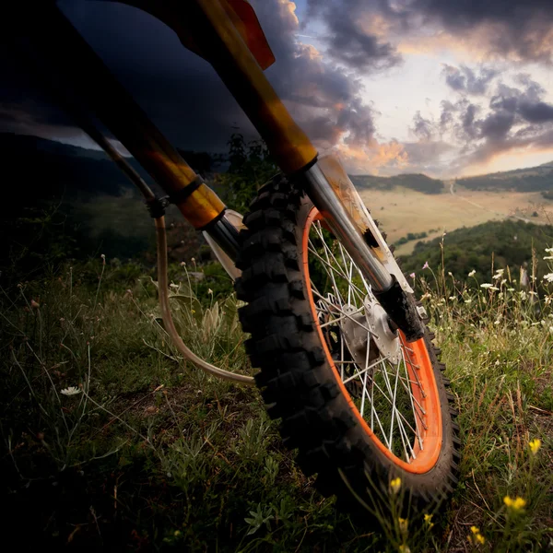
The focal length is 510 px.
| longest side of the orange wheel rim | 59.8 cm |
